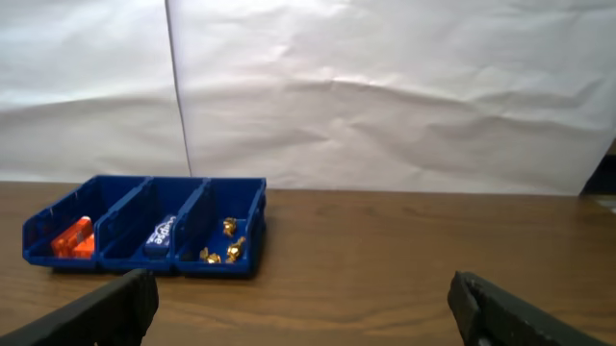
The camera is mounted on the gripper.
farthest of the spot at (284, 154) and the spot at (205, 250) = spot at (284, 154)
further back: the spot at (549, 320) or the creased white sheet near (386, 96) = creased white sheet near (386, 96)
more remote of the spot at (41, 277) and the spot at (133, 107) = spot at (133, 107)
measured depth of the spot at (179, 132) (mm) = 616
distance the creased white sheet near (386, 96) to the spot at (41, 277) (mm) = 594
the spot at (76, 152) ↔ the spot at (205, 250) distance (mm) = 423
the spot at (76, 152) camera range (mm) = 661
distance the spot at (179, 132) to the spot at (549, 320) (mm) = 636
